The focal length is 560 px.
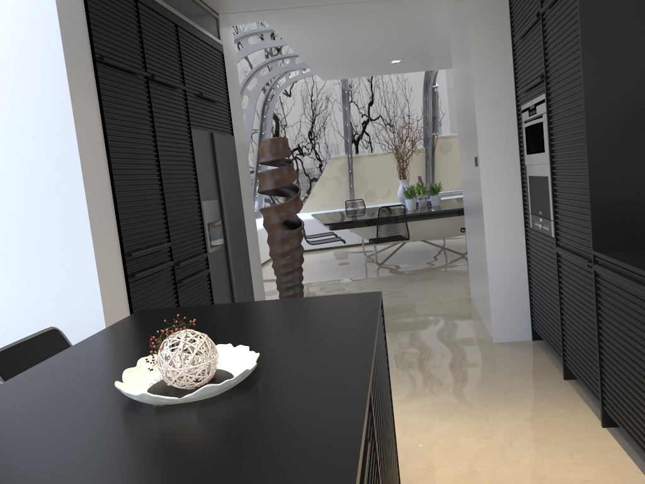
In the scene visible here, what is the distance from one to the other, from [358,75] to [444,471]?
7387 millimetres

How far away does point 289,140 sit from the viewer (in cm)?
1049

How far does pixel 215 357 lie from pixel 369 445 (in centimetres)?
47

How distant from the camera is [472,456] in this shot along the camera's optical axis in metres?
2.53

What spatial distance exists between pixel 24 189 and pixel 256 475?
248 centimetres

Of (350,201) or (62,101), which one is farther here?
(350,201)

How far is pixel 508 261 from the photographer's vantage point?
4.01 m

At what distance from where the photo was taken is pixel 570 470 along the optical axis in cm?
233

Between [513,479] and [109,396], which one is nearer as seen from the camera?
[109,396]

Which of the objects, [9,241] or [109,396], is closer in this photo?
[109,396]

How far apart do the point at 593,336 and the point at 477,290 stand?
85.0 inches

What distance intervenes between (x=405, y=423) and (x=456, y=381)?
0.64m

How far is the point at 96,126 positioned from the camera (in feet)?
9.61

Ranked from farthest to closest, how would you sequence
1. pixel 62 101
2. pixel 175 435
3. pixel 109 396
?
pixel 62 101 > pixel 109 396 > pixel 175 435

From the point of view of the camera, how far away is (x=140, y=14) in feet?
11.6

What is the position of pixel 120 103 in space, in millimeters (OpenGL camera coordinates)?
(-1152, 789, -3187)

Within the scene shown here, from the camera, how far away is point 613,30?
2.44m

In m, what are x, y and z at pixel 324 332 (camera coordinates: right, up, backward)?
(0.01, -0.27, -1.67)

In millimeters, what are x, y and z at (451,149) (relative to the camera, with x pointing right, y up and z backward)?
(2504, 1806, -10859)

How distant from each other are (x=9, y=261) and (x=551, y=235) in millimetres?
2981

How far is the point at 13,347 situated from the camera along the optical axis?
1.96 meters

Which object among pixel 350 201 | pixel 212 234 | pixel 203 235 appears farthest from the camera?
pixel 350 201

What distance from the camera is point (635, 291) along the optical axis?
2135 mm
